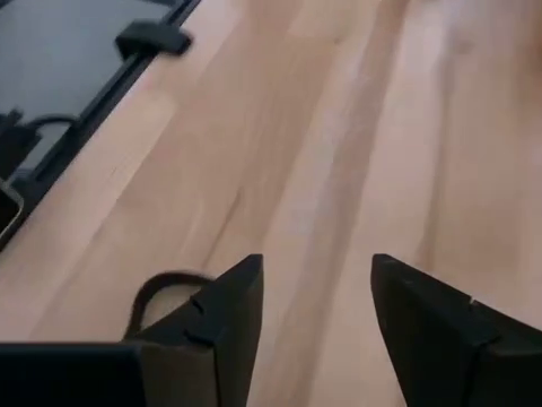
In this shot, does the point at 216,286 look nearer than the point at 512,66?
Yes

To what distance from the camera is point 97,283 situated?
198 millimetres

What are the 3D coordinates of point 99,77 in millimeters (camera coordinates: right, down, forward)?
(-142, -104, 306)

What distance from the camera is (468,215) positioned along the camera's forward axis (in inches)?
8.61

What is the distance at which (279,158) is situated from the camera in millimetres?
243

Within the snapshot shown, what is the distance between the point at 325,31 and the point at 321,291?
0.233 metres

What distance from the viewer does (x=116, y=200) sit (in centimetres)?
22.6

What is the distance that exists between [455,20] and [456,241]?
9.01 inches

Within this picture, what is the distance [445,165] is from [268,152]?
0.118m

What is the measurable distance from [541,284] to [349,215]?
11.0 centimetres

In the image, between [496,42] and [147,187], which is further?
[496,42]

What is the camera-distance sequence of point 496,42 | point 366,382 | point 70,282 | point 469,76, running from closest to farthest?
1. point 366,382
2. point 70,282
3. point 469,76
4. point 496,42

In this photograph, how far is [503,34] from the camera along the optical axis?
0.315 metres

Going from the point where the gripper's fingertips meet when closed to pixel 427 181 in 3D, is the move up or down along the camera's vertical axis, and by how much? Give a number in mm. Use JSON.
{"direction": "up", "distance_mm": 33}

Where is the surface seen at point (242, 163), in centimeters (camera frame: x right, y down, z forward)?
(-1.9, -2.6, 24.0)

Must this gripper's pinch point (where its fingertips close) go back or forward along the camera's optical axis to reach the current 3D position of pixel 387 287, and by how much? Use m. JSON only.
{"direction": "back", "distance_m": 0.018}

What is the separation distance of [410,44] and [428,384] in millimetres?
304

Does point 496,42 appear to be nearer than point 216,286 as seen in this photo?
No

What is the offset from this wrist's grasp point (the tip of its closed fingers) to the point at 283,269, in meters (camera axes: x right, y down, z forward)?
(-0.006, 0.017, 0.092)

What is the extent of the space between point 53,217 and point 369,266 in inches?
7.34

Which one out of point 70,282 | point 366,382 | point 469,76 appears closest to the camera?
point 366,382

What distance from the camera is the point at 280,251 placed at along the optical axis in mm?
207

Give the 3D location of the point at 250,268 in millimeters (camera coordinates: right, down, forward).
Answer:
(-5, 17, 94)

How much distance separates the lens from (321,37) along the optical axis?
31.2 cm

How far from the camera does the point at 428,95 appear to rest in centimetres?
27.5

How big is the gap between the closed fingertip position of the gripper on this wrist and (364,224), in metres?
0.116

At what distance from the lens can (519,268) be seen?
20.0 centimetres
